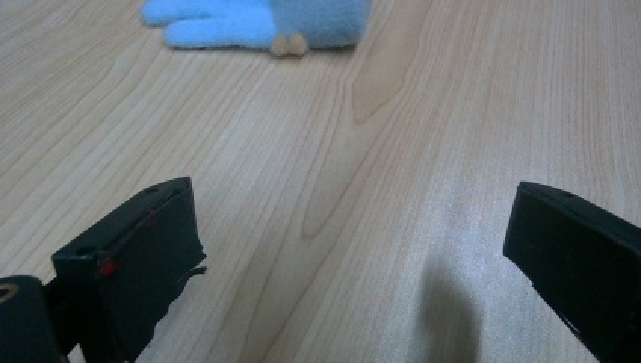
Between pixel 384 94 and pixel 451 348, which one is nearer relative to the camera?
pixel 451 348

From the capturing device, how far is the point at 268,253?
11.6 centimetres

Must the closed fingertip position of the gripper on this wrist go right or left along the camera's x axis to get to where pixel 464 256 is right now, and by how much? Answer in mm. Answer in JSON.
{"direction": "right", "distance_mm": 41}

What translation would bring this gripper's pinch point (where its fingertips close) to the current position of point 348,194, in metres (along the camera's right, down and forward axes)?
(0.001, -0.003, 0.015)

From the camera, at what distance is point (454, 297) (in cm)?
10.8

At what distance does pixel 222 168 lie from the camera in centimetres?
13.5

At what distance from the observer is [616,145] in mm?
140

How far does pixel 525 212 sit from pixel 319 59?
0.123 m

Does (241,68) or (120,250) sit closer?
(120,250)

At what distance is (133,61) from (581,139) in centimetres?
21.7

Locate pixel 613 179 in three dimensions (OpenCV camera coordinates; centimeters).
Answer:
(11.8, -0.1, 13.1)

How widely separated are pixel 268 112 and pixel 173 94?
0.048 m

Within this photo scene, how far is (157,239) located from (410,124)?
11.2 centimetres

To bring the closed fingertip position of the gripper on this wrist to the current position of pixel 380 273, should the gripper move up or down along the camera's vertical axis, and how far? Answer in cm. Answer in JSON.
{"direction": "down", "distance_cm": 2.4}

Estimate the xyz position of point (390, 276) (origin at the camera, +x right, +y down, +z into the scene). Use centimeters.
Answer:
(2.4, 3.2, 11.2)

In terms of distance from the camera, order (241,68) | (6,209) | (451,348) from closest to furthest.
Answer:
(451,348)
(6,209)
(241,68)

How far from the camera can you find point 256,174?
0.133 metres

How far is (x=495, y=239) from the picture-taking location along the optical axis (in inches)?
4.67

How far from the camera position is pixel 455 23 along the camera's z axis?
18.4 cm

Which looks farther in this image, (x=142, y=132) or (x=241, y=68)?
(x=241, y=68)

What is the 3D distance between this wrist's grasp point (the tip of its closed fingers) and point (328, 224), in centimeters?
1.4

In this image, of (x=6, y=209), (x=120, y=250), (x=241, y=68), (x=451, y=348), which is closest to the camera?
(x=120, y=250)

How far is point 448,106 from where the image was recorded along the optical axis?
152 mm

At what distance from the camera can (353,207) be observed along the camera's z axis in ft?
0.412

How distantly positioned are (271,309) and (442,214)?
0.071 metres

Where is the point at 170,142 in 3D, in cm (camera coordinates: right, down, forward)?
(-6.5, -1.7, 14.2)

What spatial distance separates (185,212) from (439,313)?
0.084 m
